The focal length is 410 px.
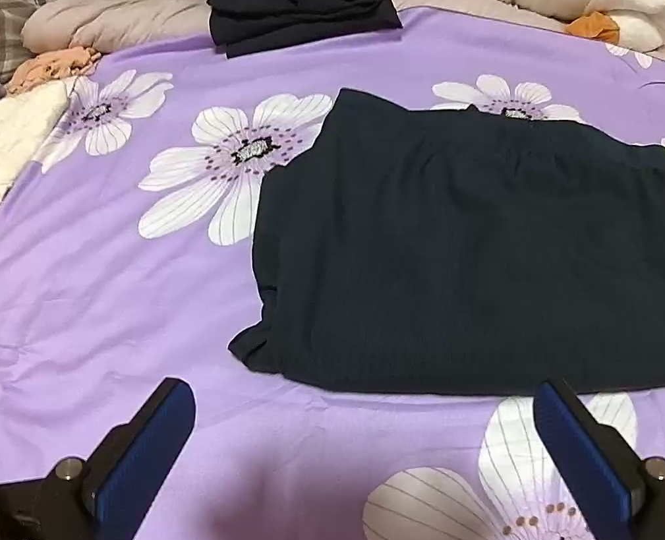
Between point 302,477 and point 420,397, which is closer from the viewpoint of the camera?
point 302,477

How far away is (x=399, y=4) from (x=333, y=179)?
472mm

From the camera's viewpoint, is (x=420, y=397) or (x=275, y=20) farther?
(x=275, y=20)

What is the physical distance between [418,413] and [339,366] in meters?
0.058

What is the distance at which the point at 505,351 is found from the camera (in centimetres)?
24.5

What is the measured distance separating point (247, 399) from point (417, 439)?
109 mm

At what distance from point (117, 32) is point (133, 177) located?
46.1 cm

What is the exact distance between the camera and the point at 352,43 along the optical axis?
0.571 meters

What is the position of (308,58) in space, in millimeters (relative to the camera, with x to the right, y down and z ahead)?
(-41, -317, 548)

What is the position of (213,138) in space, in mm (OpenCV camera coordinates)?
(-139, -149, 434)

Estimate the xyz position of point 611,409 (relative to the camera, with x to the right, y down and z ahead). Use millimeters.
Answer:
(196, 101, 225)

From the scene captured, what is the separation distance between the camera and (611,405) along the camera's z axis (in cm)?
22.6

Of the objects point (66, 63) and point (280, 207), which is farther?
point (66, 63)

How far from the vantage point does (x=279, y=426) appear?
234 millimetres

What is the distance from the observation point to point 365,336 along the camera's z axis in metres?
0.259

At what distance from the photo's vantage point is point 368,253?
29.9 centimetres

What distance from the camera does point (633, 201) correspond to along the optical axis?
1.032ft

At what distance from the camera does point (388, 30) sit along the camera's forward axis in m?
0.572

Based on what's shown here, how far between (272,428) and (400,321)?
0.109 metres

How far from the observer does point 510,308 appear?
0.879ft

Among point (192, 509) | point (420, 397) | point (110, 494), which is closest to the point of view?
point (110, 494)

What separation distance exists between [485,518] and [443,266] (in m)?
0.181

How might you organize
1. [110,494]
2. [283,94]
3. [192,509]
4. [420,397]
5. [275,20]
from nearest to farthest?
[110,494] < [192,509] < [420,397] < [283,94] < [275,20]
